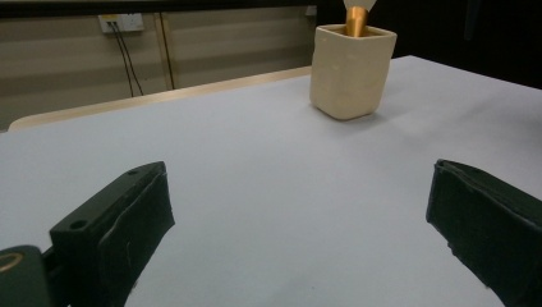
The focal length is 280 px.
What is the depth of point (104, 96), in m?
1.333
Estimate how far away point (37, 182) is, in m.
0.260
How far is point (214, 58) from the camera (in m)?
1.572
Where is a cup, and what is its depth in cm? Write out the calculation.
Pixel: (352, 70)
Endpoints: (346, 119), (355, 37)
Apparent size = √((355 − 346)² + (119 − 37)²) = 82 px
Physical size ≈ 10.1 cm
Depth = focal length × physical size ÷ apparent size = 280 × 10.1 ÷ 82 = 34.5 cm
